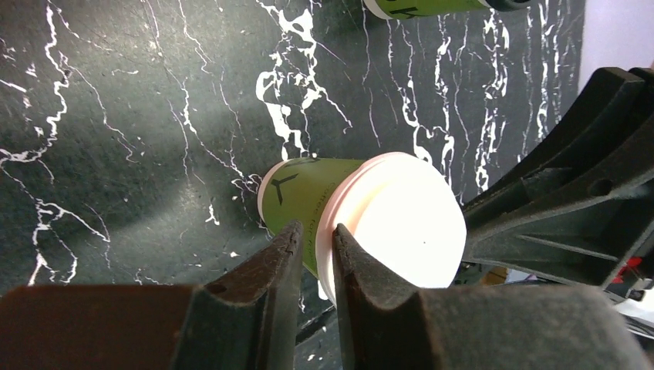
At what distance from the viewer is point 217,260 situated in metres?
0.240

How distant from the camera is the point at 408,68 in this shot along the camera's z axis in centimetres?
30.8

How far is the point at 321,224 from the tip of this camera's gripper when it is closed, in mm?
6

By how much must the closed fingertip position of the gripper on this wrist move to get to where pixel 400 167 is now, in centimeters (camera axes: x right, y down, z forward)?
(4.1, -2.8, 1.3)

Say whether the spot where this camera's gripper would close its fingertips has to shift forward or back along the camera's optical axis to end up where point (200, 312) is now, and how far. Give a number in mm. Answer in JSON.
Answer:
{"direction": "back", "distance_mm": 110}

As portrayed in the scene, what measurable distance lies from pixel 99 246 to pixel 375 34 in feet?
0.838

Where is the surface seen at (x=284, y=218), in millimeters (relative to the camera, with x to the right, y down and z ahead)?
(-21, 18, 199)

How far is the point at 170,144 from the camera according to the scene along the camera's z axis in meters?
0.207

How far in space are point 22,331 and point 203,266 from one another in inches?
8.51

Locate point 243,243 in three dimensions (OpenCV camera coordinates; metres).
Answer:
(-0.058, 0.042, 0.249)

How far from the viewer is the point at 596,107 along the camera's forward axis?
0.540ft

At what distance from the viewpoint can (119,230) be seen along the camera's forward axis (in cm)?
20.0

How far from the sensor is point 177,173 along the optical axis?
0.698ft

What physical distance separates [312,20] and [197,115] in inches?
4.35

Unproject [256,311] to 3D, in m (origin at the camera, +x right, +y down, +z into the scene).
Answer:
(-0.011, 0.021, 0.058)

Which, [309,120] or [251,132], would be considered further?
[309,120]

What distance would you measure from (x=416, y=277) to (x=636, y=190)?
104mm

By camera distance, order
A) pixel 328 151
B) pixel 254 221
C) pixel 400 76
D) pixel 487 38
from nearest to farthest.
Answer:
pixel 254 221 < pixel 328 151 < pixel 400 76 < pixel 487 38

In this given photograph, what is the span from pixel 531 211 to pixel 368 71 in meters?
0.173

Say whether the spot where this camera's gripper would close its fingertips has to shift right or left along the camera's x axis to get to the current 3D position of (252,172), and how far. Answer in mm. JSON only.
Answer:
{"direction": "left", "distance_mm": 47}

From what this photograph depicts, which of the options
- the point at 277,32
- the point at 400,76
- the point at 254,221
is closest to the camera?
the point at 277,32

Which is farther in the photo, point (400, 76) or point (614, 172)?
point (400, 76)

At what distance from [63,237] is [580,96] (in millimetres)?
293

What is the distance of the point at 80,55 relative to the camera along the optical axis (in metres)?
0.173

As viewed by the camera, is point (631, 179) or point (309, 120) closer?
point (631, 179)

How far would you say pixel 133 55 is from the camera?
186 millimetres

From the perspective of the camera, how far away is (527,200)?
0.613 ft
